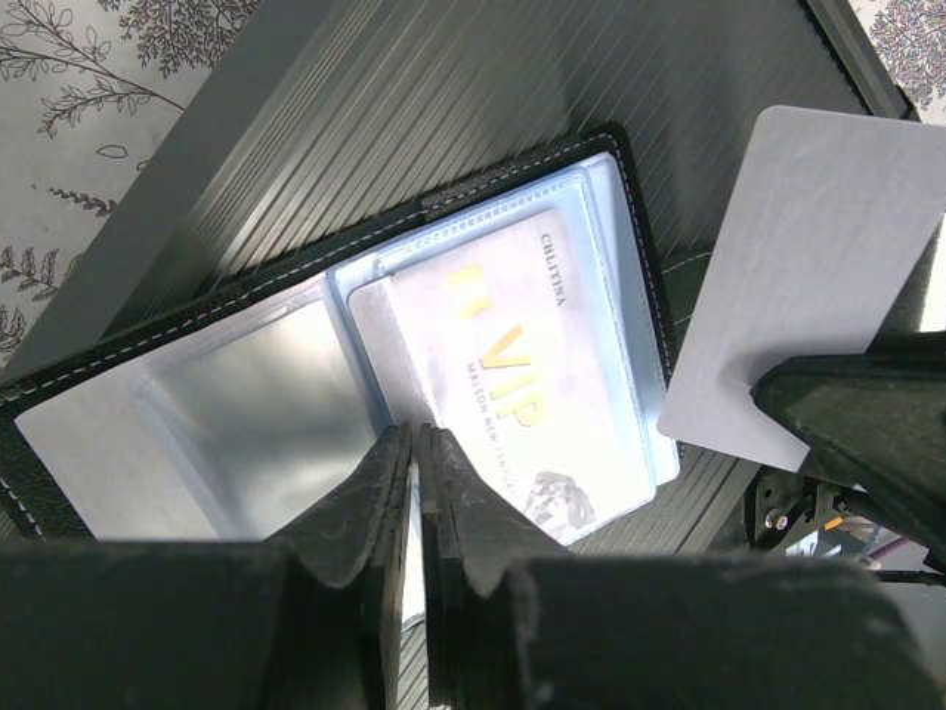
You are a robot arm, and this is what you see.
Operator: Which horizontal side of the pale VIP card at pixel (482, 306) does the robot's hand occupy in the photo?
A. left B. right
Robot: A
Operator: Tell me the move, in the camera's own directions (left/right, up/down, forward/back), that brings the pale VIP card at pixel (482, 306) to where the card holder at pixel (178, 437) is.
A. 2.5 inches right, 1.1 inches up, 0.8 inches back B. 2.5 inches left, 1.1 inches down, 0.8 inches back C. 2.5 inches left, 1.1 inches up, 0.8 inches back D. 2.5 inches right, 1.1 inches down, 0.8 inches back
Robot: B
